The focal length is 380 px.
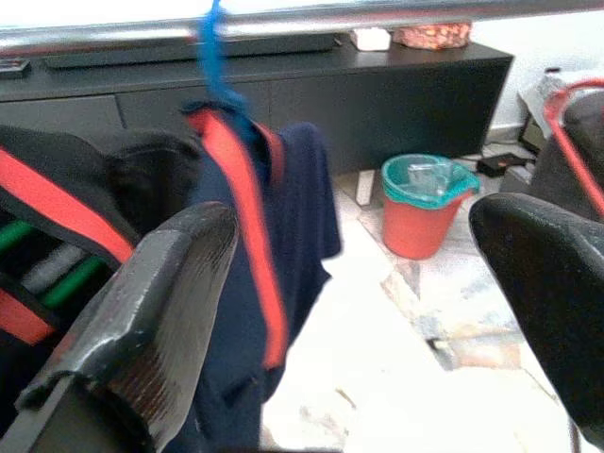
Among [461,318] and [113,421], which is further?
[461,318]

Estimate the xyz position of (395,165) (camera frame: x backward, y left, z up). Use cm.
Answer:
(-114.8, -27.8, 17.2)

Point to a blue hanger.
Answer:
(214, 57)

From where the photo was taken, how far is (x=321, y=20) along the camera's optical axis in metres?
0.176

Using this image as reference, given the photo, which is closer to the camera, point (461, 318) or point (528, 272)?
point (528, 272)

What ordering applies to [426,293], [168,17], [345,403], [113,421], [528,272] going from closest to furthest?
[113,421], [528,272], [168,17], [345,403], [426,293]

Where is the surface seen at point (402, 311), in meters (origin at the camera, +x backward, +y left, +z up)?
(-1.063, -0.276, -0.250)

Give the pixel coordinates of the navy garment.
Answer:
(282, 216)

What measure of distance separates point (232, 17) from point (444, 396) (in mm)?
933

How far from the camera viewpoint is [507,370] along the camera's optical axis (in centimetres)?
92.5

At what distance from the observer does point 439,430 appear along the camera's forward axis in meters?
0.812

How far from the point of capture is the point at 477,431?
0.812 metres

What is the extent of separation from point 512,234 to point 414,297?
1.085 metres

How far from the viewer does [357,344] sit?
3.205ft

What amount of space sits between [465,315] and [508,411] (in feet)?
0.880

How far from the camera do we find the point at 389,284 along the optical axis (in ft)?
3.765

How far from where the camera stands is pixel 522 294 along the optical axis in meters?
0.082

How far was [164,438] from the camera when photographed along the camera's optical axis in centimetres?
6.3

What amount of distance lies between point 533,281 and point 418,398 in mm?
906
